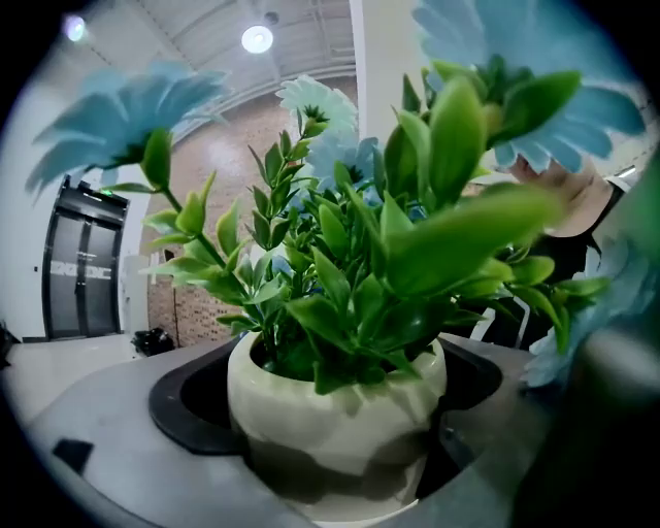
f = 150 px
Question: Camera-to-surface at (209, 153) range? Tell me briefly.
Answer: It's about 2.25 m away.

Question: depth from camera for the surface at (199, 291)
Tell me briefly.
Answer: Estimated at 1.86 m.

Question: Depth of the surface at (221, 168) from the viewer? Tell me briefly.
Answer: Maybe 2.11 m.

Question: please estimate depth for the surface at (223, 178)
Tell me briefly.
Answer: The surface at (223, 178) sits about 2.06 m away.

